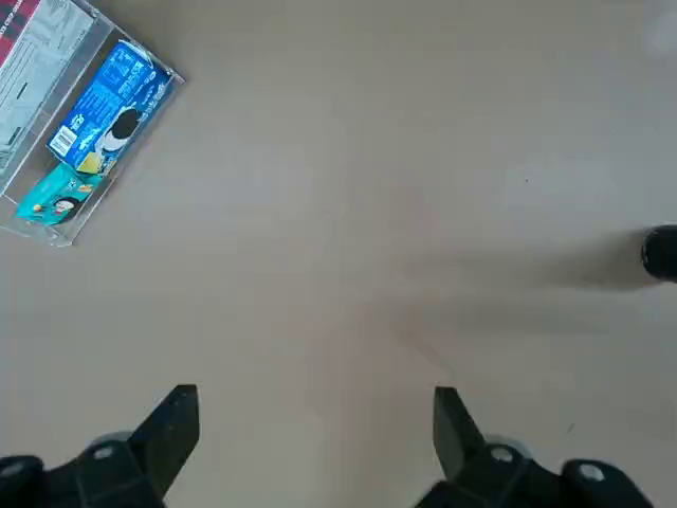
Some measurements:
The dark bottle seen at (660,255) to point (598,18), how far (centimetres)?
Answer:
around 35.0 cm
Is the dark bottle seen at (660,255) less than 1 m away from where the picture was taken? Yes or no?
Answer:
yes
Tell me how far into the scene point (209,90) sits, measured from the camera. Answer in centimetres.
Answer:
around 60.3 cm
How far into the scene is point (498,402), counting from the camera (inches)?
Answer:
around 25.4 in
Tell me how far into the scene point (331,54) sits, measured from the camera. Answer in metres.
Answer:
around 0.594 m
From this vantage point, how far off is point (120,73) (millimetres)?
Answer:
around 540 mm
